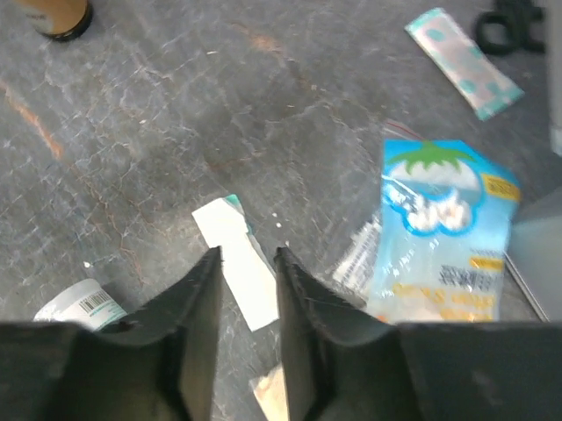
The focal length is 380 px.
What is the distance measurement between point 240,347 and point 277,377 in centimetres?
3.0

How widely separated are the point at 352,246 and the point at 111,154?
0.178 metres

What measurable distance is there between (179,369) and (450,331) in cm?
4.3

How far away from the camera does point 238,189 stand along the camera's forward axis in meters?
0.259

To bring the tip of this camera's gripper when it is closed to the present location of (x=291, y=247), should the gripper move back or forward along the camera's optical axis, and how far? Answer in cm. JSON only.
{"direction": "forward", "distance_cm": 10.6}

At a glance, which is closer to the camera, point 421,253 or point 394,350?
point 394,350

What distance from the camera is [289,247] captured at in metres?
0.255

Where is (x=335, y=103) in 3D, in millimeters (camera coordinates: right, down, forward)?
(38, -76, 273)

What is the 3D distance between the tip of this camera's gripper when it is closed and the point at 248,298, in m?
0.105

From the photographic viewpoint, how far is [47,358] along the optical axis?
0.031 meters

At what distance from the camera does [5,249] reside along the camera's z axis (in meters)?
0.246

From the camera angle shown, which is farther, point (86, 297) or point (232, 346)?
point (232, 346)

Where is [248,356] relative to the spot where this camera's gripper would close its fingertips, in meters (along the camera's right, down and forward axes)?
(-0.008, 0.077, 0.093)

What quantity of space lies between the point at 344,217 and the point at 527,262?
0.361 feet

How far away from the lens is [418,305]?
0.753 feet

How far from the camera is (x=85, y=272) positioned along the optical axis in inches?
9.69

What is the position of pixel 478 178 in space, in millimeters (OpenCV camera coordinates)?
(119, -19, 238)

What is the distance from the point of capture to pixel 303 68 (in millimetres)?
276

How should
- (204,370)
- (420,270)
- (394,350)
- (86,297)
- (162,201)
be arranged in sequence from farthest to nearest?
1. (162,201)
2. (420,270)
3. (86,297)
4. (204,370)
5. (394,350)

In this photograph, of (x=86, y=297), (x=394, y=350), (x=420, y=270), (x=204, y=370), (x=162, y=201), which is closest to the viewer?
(x=394, y=350)

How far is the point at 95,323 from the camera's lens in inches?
7.99

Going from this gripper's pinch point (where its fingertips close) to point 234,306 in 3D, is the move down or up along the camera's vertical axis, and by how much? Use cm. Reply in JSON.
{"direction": "down", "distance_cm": 4.6}

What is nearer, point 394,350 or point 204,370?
point 394,350

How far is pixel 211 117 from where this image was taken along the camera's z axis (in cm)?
26.7

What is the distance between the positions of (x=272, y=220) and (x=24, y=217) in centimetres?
17.3

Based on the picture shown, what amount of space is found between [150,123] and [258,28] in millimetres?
107

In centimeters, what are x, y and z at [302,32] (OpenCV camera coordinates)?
(1.5, -13.1, 28.1)
